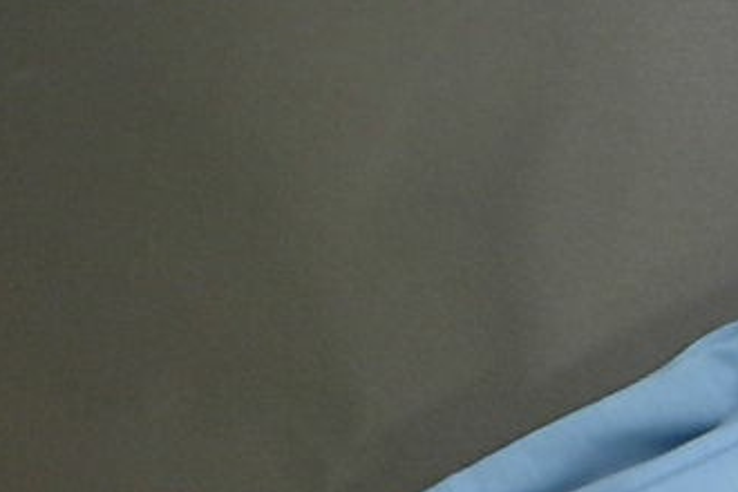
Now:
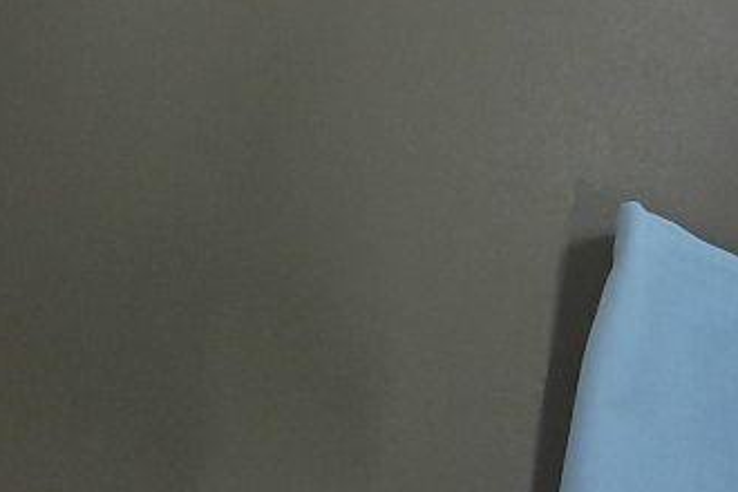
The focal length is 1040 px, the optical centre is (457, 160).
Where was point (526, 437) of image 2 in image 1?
out of view
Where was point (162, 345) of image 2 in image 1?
out of view
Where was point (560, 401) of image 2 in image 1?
out of view
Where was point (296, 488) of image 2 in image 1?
out of view
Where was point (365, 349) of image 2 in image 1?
out of view
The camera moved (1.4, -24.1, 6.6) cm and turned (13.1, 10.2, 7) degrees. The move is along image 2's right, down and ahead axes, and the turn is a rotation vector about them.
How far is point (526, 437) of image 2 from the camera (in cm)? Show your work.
Same point in image 1: out of view, so can't triangulate
Depth by eye: about 24.5 cm
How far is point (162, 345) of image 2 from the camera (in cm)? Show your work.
Same point in image 1: out of view, so can't triangulate
Depth by eye: about 22.2 cm
